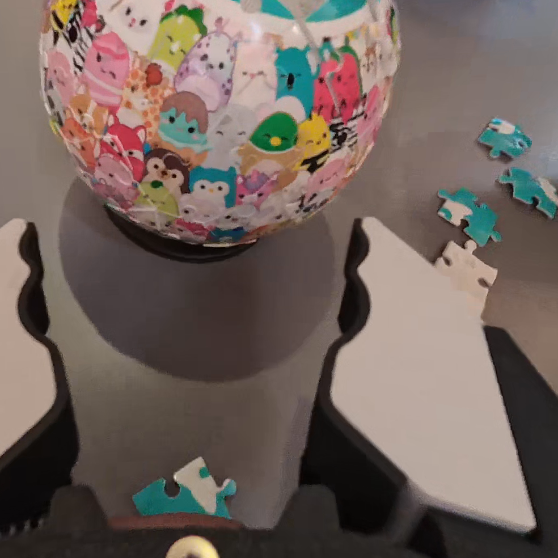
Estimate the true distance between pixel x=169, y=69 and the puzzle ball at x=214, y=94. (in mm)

Roughly 13 millimetres.

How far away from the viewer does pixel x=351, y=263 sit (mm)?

Roughly 123 millimetres.

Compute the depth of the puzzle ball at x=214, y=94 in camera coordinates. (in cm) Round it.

Roughly 12 centimetres.

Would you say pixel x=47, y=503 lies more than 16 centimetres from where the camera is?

No.

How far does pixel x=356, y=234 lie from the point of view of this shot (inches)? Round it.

Roughly 5 inches.

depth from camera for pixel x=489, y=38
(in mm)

Roughly 370 millimetres.

